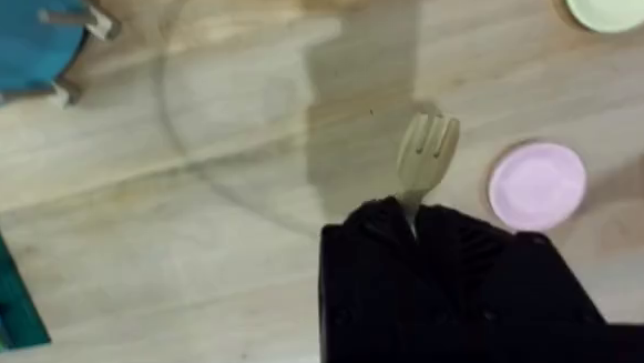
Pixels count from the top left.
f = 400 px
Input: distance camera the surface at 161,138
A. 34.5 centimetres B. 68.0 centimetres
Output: A
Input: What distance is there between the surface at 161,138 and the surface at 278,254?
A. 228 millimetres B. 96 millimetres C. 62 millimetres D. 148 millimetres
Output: D
